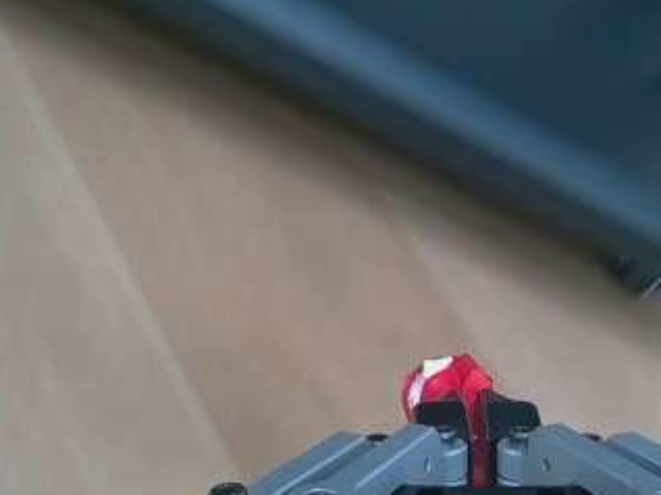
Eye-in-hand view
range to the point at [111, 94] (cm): 37.7
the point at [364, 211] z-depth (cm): 40.0
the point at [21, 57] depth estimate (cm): 36.9
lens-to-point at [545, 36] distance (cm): 40.0
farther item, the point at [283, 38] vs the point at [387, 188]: point at [387, 188]
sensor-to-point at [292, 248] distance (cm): 36.7
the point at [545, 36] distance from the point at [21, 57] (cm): 24.4
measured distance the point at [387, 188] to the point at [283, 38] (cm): 11.4
